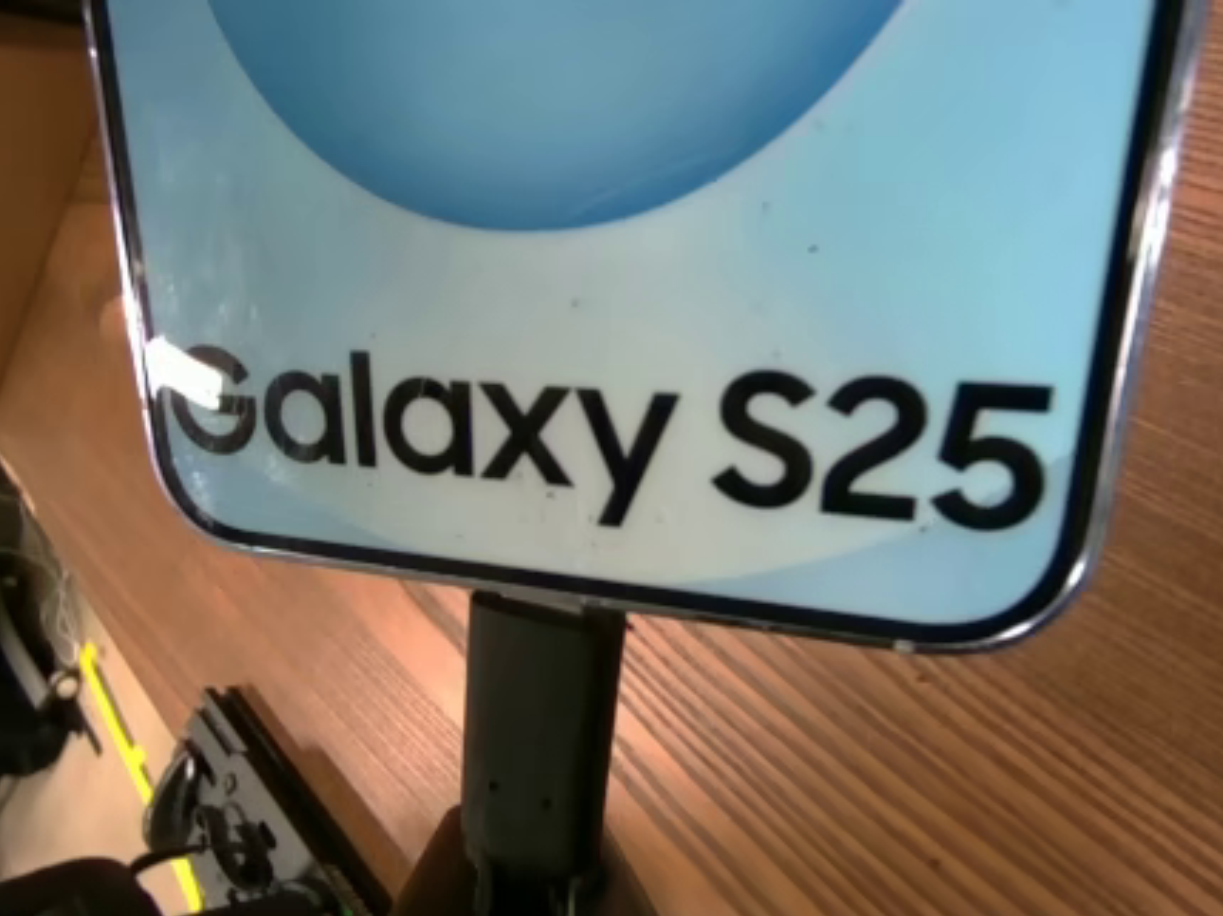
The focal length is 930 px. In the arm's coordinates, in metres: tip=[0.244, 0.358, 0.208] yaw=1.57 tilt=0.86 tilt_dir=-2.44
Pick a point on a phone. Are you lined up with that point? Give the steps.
Phone: at (638, 285)
Going straight down, the gripper lands at: (979, 742)
Error right in the image ≈ 0.033 m, ignoring height (the point only appears left of the landing spot because of the viewpoint)
Error up in the image ≈ 0.041 m
Image right, in the arm's axes = (cos(yaw), sin(yaw)) = (cos(1.57), sin(1.57)) = (0.001, 1.000)
Image up, in the arm's axes = (-sin(yaw), cos(yaw)) = (-1.000, 0.001)
Move = error right * image right + error up * image up = 0.033 * (0.001, 1.000) + 0.041 * (-1.000, 0.001) = (-0.041, 0.033) m
New position = tip + move = (0.244, 0.358) + (-0.041, 0.033) = (0.203, 0.391) m
Length of the move = sqrt((-0.041)^2 + 0.033^2) = 0.053 m
Lined up (within 0.02 m)? 0.053 >= 0.02, so no
